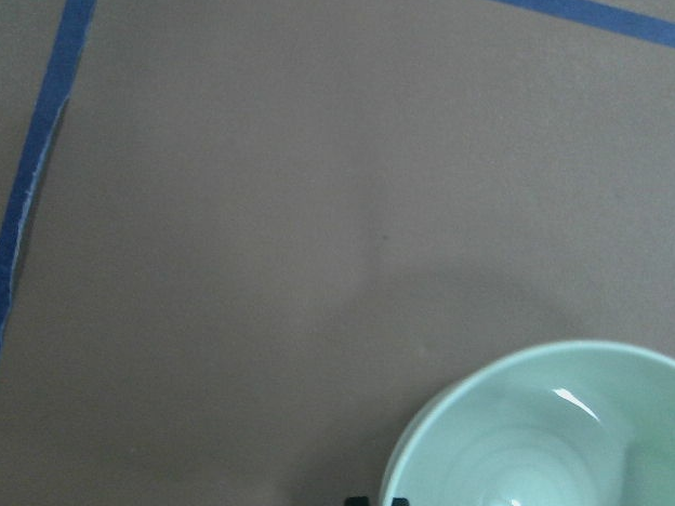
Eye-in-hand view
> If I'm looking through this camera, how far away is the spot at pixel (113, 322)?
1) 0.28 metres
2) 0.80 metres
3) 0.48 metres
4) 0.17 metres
4
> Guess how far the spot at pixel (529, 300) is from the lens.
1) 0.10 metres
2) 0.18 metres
2
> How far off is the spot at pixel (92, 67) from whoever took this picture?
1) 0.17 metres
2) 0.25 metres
1
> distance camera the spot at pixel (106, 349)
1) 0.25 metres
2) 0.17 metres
2
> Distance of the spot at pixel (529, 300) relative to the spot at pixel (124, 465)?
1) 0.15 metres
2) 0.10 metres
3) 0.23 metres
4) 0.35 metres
1
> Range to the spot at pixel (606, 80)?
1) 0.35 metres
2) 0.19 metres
2
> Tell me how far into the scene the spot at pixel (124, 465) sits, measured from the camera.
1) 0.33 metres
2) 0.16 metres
2
